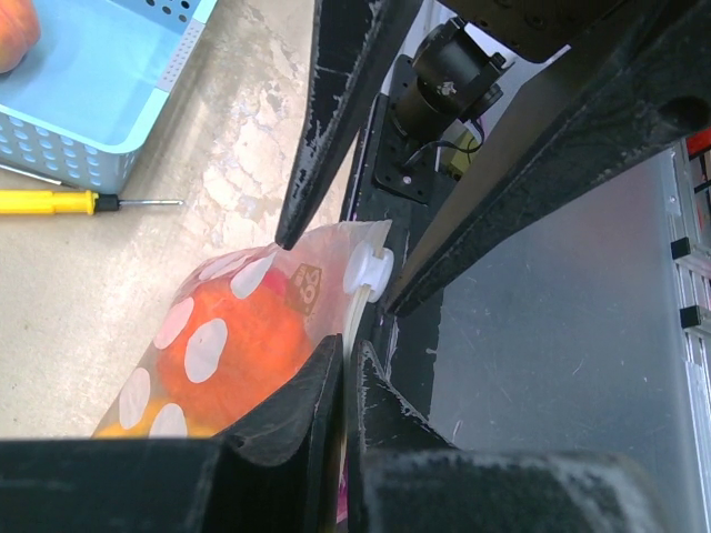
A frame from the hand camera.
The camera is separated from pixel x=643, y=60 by 7.1 centimeters.
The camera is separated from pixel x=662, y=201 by 74.4 centimeters.
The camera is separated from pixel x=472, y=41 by 42.0 centimeters.
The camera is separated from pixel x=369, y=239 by 13.8 centimeters.
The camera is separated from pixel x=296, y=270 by 19.7 centimeters.
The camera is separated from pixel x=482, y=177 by 11.0 centimeters.
